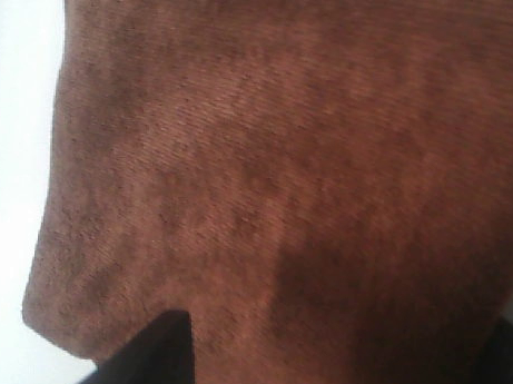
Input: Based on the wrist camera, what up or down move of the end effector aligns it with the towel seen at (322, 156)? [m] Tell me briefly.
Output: 0.039 m up relative to the gripper axis.
